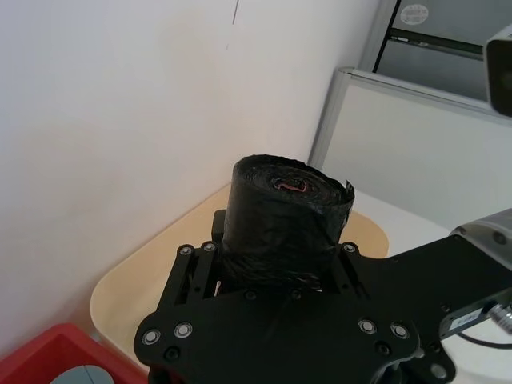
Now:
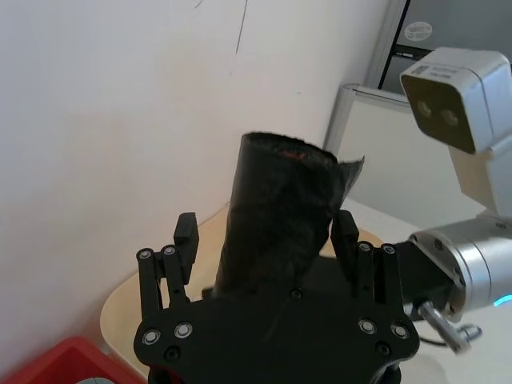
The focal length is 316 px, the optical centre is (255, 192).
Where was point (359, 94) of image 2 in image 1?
[354, 77]
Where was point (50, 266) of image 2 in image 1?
[34, 249]
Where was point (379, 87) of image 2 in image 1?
[374, 71]
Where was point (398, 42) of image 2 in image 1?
[394, 25]
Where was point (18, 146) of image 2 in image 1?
out of view
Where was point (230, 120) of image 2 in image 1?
[225, 98]
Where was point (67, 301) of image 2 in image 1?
[54, 286]
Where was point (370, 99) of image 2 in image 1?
[365, 83]
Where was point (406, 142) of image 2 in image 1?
[400, 128]
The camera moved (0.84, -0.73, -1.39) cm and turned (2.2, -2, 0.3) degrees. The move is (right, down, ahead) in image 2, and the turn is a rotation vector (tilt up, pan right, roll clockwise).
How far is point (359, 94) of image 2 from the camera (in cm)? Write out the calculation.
In image 1: (354, 77)
Lens distortion: small
Without the rotation = (354, 77) rotated by (-2.2, 2, -0.3) degrees = (364, 89)
Shift in x = 364 - 359 = 5 px, too small to triangulate
Estimated depth ≈ 77.6 cm
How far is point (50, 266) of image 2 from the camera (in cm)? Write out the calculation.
In image 1: (34, 249)
Lens distortion: small
Without the rotation = (34, 249) rotated by (-2.2, 2, -0.3) degrees = (49, 261)
Shift in y = 261 - 266 = -5 px, too small to triangulate
Estimated depth ≈ 25.9 cm
